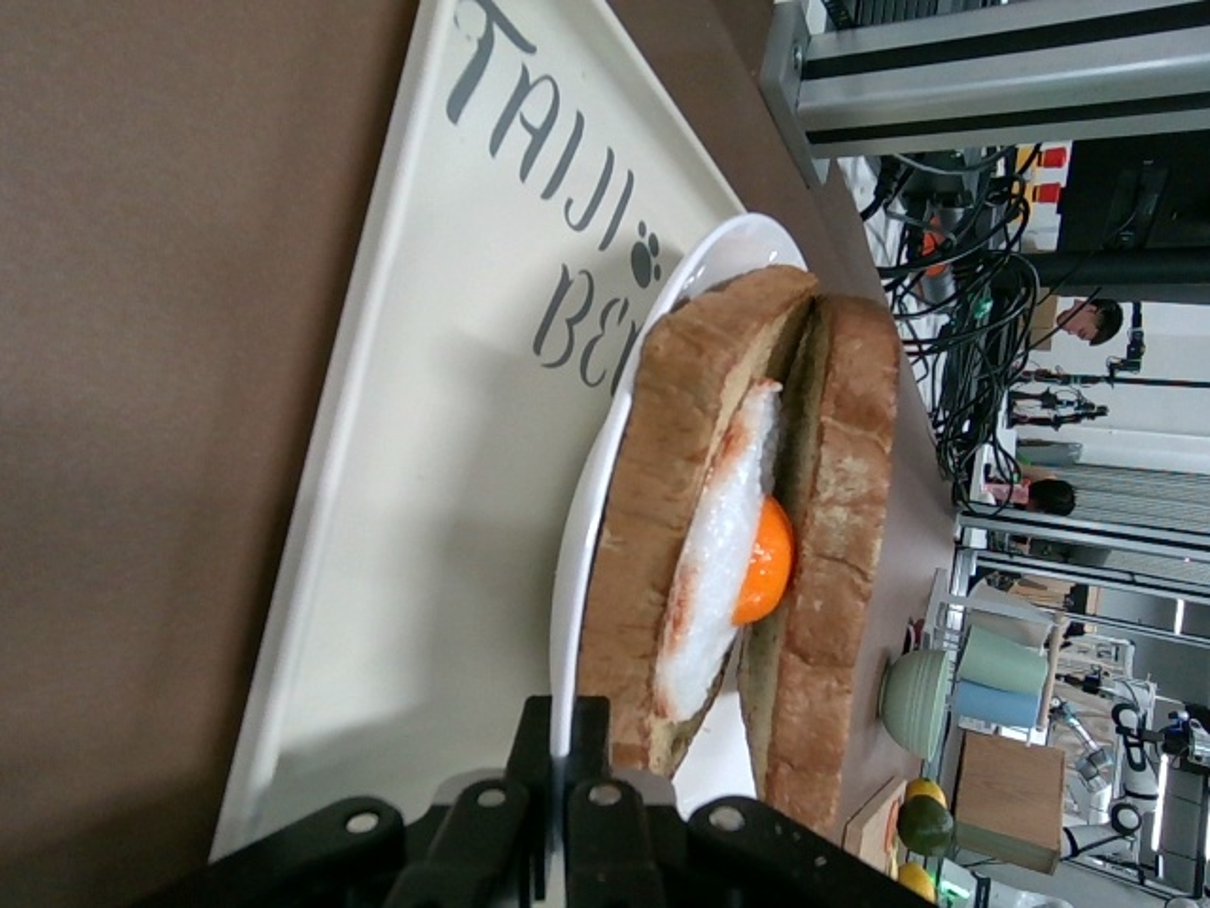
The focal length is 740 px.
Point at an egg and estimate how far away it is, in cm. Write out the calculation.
Position in the image: (738, 553)
Opposite edges: (683, 720), (778, 432)
Apparent size = √((778 − 683)² + (720 − 432)²) = 303 px
Real size ≈ 7.4 cm
Depth = focal length × real size ÷ apparent size = 740 × 7.4 ÷ 303 = 18.1 cm
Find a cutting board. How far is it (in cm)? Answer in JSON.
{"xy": [872, 840], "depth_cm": 75.9}
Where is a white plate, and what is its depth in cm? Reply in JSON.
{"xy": [745, 244], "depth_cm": 19.4}
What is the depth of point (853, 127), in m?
0.318
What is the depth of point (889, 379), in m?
0.185
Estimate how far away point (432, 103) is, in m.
0.145
